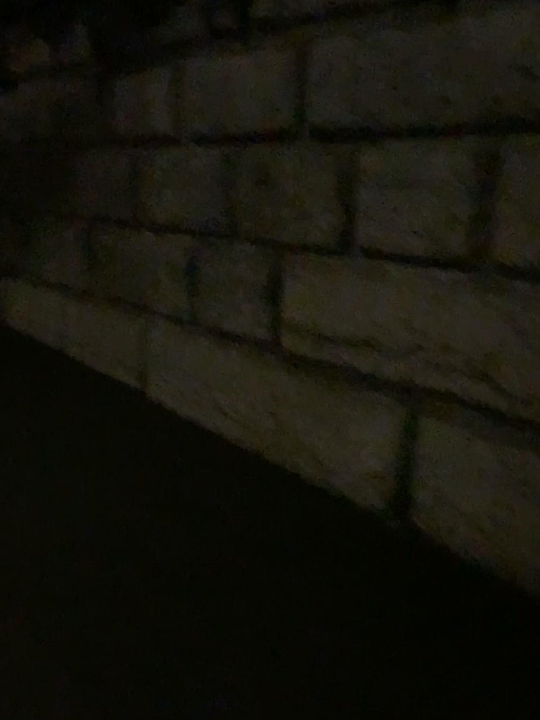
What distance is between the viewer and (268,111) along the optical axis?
320 cm

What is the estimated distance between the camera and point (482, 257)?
8.42 feet

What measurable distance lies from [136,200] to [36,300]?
1259 millimetres

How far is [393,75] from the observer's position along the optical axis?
8.80ft

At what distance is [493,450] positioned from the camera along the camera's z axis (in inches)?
103

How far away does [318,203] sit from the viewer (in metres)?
3.05

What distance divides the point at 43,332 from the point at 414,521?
297 cm

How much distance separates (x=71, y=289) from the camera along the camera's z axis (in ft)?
14.9

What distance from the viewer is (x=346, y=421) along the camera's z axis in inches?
121

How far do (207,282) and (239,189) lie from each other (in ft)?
1.66

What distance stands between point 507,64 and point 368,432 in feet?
4.60

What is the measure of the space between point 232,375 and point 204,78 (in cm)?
139

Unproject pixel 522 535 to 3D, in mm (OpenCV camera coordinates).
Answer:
(816, 569, 2507)

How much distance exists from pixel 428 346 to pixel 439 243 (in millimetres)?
367

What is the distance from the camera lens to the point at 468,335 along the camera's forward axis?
2.62 meters

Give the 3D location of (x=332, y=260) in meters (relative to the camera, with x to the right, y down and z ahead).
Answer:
(0.25, -0.40, 3.03)

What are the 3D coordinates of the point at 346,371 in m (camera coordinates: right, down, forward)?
(0.31, 0.05, 3.03)

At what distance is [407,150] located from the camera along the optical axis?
2.67 meters
